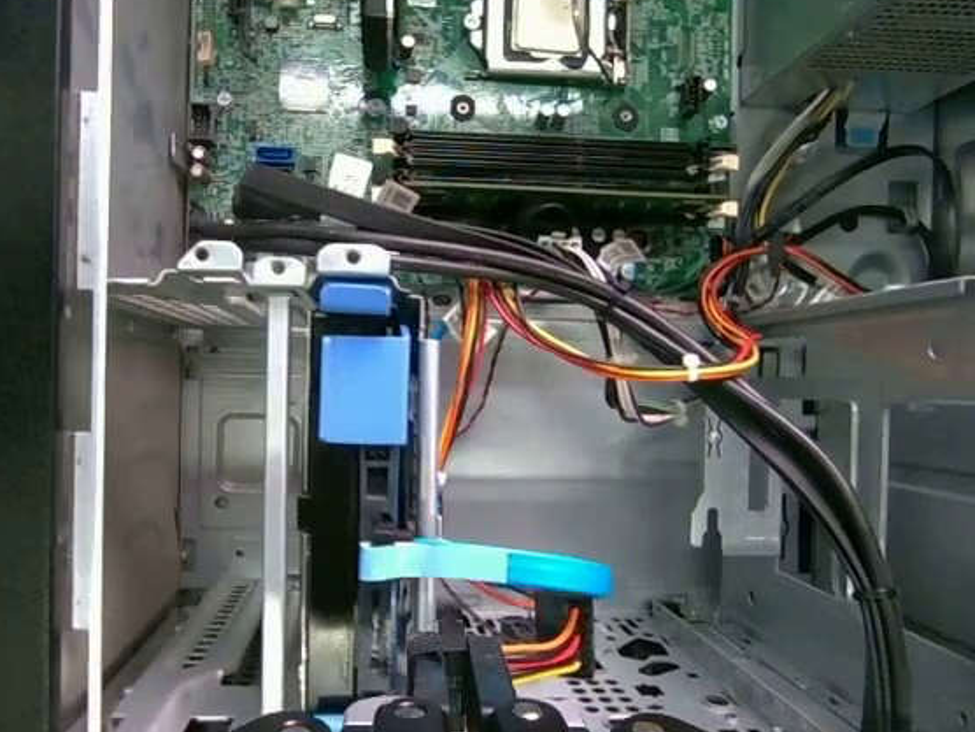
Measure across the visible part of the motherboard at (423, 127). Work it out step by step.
Physical span ≈ 24.3 cm
Edge pixels: (190, 127), (732, 127)
Span in pixels = 732 − 190 = 542 px
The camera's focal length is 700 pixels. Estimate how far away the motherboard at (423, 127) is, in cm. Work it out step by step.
Depth = focal length × physical span / span in pixels = 700 × 24.3 / 542 = 31.4 cm
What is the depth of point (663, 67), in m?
0.316
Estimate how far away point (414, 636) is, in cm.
16.9
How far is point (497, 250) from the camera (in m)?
0.246
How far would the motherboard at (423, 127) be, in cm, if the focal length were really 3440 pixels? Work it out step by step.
Depth = focal length × physical span / span in pixels = 3440 × 24.3 / 542 = 154.2 cm
